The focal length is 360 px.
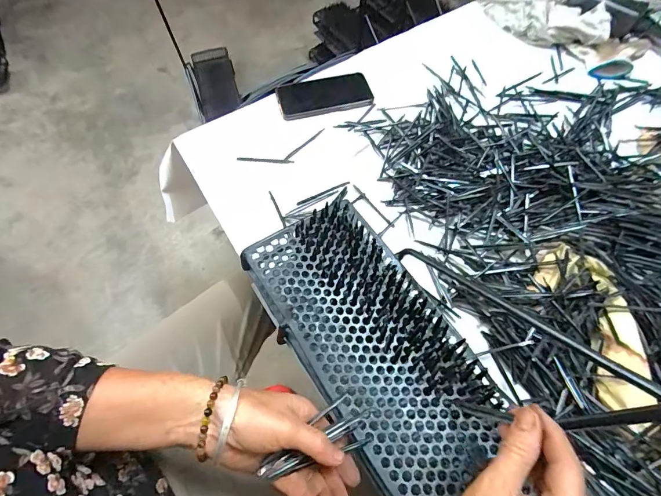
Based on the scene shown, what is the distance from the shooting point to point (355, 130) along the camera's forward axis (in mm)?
602

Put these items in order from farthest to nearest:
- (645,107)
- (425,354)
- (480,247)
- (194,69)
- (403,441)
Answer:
1. (194,69)
2. (645,107)
3. (480,247)
4. (425,354)
5. (403,441)

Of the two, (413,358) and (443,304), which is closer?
(413,358)

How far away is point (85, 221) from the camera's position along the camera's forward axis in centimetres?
122.7

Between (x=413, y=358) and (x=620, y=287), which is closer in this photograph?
(x=413, y=358)

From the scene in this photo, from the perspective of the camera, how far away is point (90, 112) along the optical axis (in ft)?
4.932

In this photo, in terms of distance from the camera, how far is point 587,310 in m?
0.423

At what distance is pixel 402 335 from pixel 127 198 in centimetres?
122.0

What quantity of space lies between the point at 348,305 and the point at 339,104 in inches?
15.70

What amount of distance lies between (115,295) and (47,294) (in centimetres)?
20.7

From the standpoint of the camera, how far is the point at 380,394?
0.344m

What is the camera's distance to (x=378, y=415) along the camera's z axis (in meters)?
0.334

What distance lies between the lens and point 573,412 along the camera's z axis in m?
0.393

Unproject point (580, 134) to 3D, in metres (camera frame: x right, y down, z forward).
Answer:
(0.426, -0.193, 0.614)

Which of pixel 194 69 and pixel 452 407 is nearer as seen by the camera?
pixel 452 407

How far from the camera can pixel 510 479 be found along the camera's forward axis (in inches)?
9.14

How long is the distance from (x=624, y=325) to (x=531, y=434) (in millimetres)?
263

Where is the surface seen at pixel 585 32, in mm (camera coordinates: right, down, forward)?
(492, -417, 696)

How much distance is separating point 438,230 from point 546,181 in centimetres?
18.7

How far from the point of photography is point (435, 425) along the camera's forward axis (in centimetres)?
33.3

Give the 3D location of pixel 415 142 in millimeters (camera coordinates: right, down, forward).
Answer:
(136, -170, 578)

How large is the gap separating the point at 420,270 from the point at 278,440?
27.7cm

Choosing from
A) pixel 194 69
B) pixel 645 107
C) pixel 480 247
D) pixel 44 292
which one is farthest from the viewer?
pixel 194 69
